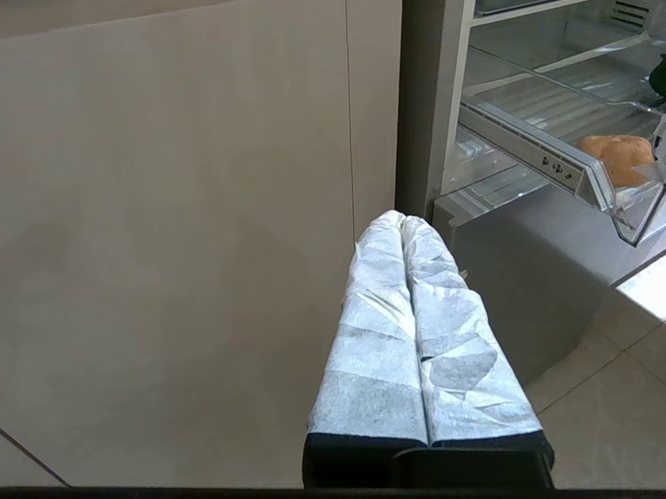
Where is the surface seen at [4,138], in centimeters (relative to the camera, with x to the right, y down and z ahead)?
(-24.4, -8.3, 35.4)

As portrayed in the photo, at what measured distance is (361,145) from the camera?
0.537 m

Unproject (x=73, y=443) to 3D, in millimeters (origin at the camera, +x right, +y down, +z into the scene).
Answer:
(-328, 246, 594)

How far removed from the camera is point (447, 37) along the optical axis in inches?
19.16

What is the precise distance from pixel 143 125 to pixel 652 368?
57.23 inches

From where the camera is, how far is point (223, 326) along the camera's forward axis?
1.985 feet

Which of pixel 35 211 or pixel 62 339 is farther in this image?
pixel 62 339

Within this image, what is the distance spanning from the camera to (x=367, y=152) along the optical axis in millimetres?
549

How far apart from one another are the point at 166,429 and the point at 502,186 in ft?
1.977

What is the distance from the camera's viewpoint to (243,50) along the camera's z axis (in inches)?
15.76

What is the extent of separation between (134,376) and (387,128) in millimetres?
436

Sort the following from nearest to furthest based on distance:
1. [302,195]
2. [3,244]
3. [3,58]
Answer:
[3,58], [3,244], [302,195]

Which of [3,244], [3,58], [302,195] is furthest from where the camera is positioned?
[302,195]

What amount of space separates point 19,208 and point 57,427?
0.312 m

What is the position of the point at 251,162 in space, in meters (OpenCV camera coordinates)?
(-0.084, -0.091, 0.475)

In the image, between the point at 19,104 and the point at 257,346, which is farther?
the point at 257,346

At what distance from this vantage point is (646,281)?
1.475 metres

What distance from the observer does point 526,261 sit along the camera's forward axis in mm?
755

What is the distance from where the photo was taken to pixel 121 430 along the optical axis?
627mm

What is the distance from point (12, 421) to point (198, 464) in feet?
1.096

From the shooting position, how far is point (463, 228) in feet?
1.951

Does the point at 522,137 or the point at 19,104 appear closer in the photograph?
the point at 19,104

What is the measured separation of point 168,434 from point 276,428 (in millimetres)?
215
